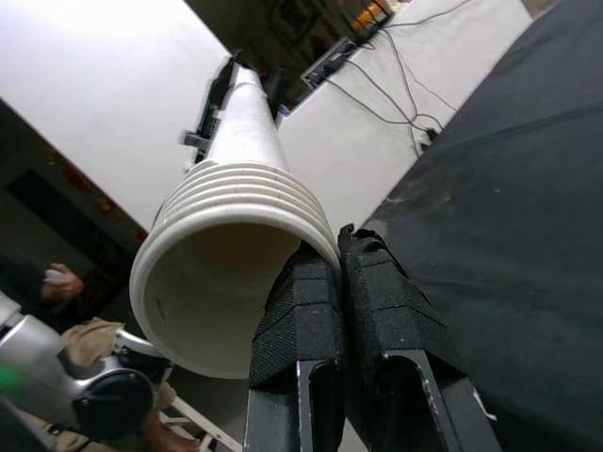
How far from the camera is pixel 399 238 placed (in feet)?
1.465

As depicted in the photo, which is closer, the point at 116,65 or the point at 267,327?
the point at 267,327

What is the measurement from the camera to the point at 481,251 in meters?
0.317

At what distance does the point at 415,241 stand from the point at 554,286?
183 millimetres

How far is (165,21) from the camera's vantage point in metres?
1.135

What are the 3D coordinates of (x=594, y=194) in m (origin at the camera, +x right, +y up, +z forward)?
(0.214, 0.020, 0.275)

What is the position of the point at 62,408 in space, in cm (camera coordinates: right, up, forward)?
(-18.9, -14.7, 29.9)

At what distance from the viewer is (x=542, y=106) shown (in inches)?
17.51

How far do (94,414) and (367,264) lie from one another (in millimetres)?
329

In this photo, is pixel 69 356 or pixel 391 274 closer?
pixel 391 274

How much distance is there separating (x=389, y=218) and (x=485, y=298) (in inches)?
9.96

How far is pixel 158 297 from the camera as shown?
3.83 inches

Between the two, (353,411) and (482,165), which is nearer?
(353,411)

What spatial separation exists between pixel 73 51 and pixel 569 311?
1294 millimetres

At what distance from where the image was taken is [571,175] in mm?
310

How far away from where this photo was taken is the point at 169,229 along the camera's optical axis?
0.268 feet

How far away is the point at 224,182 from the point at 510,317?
0.225 m

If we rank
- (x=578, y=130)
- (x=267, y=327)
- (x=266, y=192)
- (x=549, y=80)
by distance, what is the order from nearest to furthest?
(x=267, y=327), (x=266, y=192), (x=578, y=130), (x=549, y=80)

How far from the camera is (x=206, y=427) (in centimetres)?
92.0

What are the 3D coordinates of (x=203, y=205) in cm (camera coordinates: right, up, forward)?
(-2.1, 0.4, 8.2)

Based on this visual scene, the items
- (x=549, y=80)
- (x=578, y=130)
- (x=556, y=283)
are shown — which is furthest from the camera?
(x=549, y=80)

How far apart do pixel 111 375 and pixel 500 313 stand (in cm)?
30.3

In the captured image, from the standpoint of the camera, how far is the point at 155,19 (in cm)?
112.9
